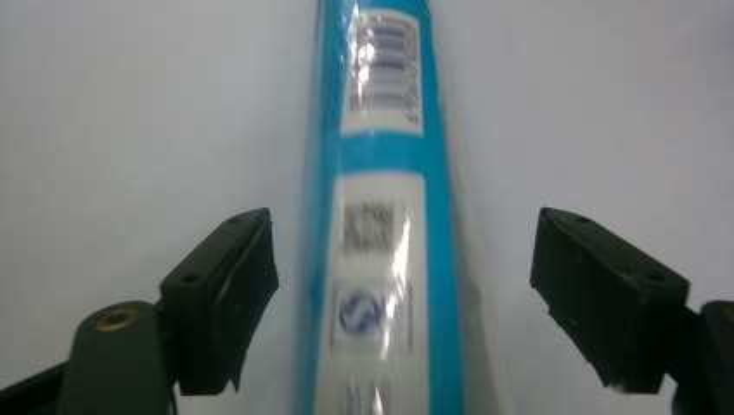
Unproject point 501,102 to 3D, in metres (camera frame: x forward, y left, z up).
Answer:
(0.201, -0.073, 0.056)

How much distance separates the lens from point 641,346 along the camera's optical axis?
67 millimetres

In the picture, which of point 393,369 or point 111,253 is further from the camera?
point 111,253

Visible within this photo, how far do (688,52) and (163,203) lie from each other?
31.6 cm

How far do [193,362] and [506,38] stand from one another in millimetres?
240

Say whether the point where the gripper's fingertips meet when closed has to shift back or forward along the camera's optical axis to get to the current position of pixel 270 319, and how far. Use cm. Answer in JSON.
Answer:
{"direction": "forward", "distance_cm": 2.2}

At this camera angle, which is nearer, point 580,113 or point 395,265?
point 395,265

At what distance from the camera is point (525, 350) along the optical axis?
13.6 cm

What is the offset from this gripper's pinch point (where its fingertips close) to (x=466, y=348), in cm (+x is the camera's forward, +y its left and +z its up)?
(2.2, -2.6, -4.5)

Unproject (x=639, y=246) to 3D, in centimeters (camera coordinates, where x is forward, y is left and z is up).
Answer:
(16.2, -12.0, -1.7)

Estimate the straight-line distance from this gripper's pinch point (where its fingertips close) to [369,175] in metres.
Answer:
0.02

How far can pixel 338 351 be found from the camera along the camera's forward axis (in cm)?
9.6

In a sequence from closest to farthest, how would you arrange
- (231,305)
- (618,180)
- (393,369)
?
(231,305), (393,369), (618,180)

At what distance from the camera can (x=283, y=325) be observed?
0.13 m

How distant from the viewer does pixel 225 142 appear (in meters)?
0.17

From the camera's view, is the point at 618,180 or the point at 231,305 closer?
the point at 231,305

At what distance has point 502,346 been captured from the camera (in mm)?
136

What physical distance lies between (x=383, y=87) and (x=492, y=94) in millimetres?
102

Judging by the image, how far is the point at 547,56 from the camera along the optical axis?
0.22 metres

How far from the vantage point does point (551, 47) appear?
22.9 cm

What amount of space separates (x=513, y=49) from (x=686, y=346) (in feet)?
0.67

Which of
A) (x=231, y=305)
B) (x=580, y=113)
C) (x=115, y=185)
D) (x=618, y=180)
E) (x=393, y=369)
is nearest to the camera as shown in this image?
(x=231, y=305)

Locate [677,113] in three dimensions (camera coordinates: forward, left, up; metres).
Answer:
(0.208, -0.175, 0.053)

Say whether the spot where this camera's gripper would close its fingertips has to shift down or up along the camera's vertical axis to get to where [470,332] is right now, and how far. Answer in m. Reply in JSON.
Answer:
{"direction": "down", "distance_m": 0.040}

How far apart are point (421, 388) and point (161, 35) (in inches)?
8.62

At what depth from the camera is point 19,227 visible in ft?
0.47

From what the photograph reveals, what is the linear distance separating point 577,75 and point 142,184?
0.775 ft
